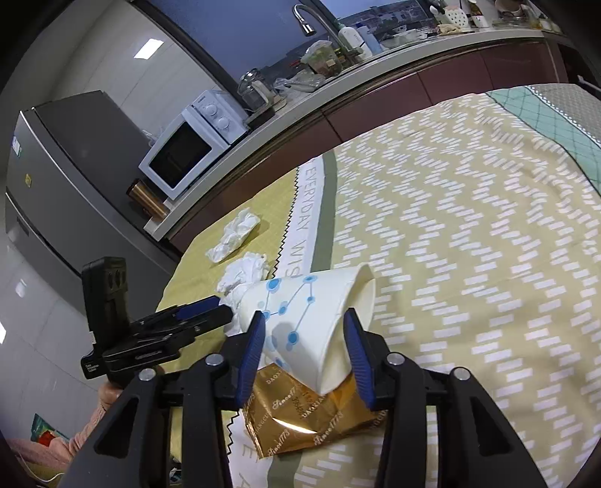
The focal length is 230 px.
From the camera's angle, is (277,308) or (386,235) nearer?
(277,308)

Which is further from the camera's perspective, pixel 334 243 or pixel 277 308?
pixel 334 243

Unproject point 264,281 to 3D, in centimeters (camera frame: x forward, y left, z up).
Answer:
(16.7, 2.8, -1.6)

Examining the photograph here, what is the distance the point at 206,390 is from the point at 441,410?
0.269 ft

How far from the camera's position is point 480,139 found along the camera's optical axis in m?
0.167

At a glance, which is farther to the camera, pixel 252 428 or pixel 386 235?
pixel 386 235

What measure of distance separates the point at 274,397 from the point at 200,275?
0.297 metres

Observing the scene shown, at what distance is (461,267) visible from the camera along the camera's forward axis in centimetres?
12.4

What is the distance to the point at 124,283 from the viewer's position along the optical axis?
20.1cm

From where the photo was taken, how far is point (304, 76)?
2.676 ft

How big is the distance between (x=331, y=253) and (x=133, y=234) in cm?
83.2

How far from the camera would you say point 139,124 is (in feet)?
2.944

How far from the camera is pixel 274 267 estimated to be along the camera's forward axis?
0.838ft

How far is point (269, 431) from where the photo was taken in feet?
0.359

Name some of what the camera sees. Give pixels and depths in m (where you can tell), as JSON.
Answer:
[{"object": "gold foil wrapper", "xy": [312, 420], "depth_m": 0.107}, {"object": "grey fridge", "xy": [64, 165]}, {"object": "copper tumbler", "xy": [147, 201], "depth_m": 0.721}, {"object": "microwave", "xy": [192, 146], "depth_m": 0.754}]

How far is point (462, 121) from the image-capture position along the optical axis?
0.639 feet

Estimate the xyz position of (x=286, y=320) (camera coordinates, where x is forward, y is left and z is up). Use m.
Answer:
(0.129, 0.009, -0.035)

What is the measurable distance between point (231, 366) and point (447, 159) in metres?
0.251
